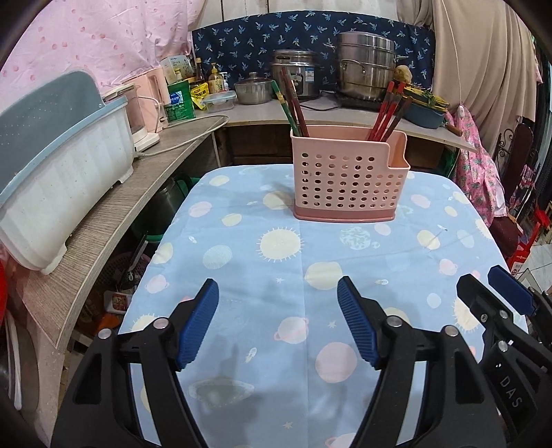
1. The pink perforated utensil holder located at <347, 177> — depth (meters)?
0.295 meters
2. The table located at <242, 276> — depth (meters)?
0.288 meters
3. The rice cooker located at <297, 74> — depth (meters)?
0.791 meters
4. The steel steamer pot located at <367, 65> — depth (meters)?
0.634 meters
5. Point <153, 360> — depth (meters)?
0.051 meters
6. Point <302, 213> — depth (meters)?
0.360 meters
